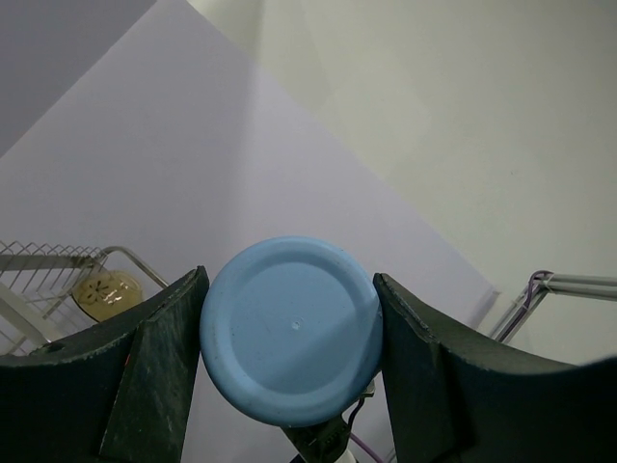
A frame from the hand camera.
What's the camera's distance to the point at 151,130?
32.0 in, roughly.
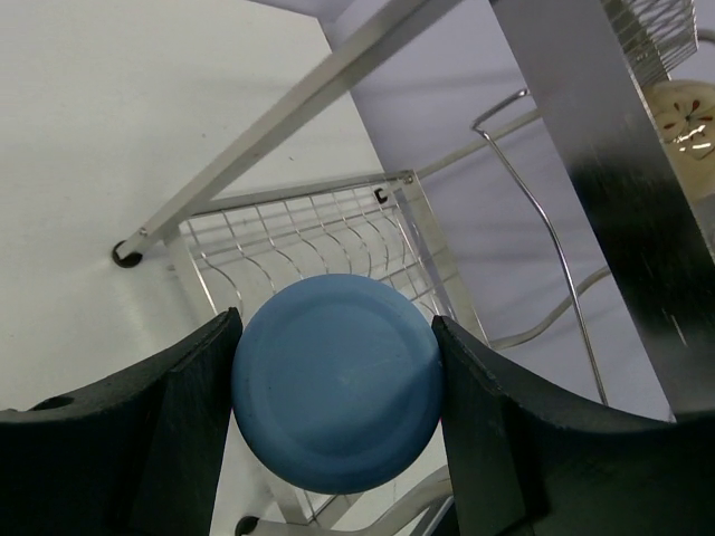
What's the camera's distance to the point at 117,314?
13.9 in, roughly.
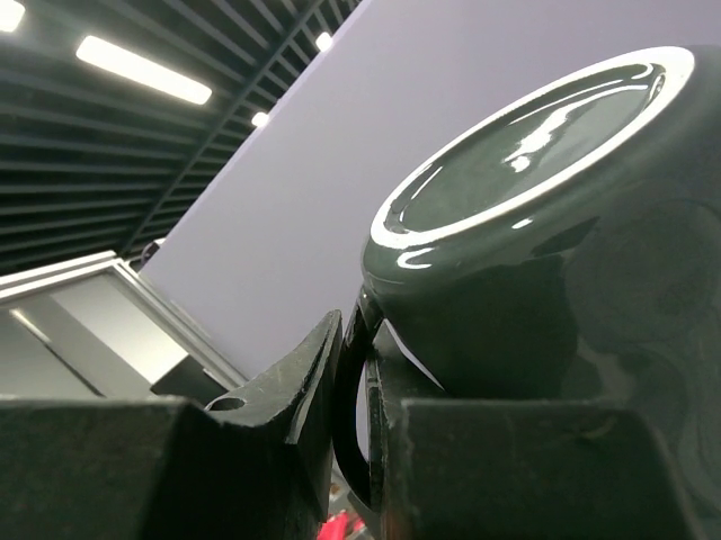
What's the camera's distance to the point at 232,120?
130.1 in, roughly.
